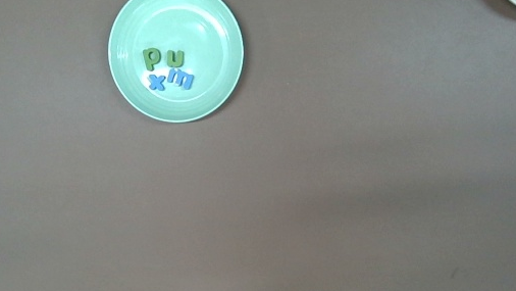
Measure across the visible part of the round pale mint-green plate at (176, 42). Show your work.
True size ≈ 19.9 cm
Edges: (108, 52), (243, 52)
Size in the image = 243 − 108 = 135 px
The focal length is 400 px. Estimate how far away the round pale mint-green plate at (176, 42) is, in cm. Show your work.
Depth = focal length × true size ÷ size in the image = 400 × 19.9 ÷ 135 = 59.0 cm
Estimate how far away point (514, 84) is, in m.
0.586
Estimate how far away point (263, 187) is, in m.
0.630
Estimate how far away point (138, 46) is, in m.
0.595
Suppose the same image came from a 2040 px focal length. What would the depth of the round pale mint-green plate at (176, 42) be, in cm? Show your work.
Depth = focal length × true size ÷ size in the image = 2040 × 19.9 ÷ 135 = 300.7 cm
